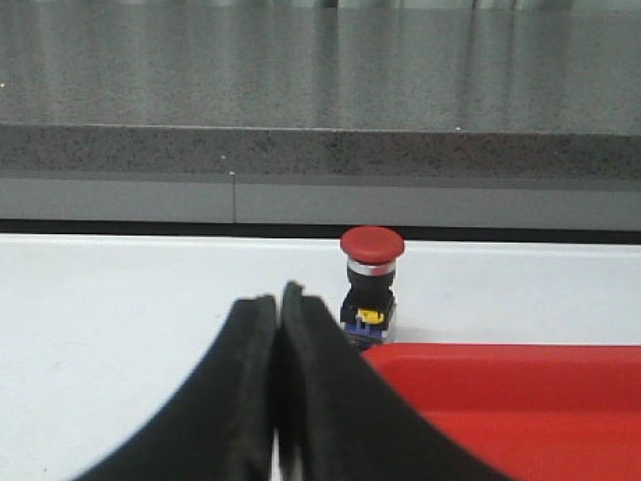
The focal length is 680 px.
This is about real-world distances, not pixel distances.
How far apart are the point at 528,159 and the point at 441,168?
67 mm

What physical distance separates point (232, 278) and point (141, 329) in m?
0.087

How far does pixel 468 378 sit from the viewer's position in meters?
0.391

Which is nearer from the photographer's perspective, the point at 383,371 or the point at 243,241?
the point at 383,371

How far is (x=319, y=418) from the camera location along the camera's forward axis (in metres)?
0.082

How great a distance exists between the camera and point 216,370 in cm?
9.5

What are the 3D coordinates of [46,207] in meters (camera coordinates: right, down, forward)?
(-0.231, -0.028, 0.564)

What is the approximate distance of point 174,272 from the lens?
1.700 ft

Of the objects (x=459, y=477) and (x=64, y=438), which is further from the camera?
(x=64, y=438)

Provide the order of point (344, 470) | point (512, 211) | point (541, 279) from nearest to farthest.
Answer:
point (344, 470)
point (541, 279)
point (512, 211)

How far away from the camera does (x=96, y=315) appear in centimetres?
46.4

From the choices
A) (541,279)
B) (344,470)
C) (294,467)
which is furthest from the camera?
(541,279)

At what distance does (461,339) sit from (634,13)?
0.848 metres

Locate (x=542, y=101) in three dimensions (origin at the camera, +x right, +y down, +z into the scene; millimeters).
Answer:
(196, -123, 611)

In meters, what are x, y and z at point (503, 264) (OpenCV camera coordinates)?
(0.143, 0.018, 0.551)

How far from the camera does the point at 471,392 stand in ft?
1.286

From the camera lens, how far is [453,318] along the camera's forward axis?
48.0 cm

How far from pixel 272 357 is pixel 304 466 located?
2.6 cm

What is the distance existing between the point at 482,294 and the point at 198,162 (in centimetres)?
23.8

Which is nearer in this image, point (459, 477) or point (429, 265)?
point (459, 477)

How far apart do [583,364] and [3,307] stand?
371mm

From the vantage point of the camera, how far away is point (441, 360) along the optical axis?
38.9cm

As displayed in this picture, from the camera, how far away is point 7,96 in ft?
1.927
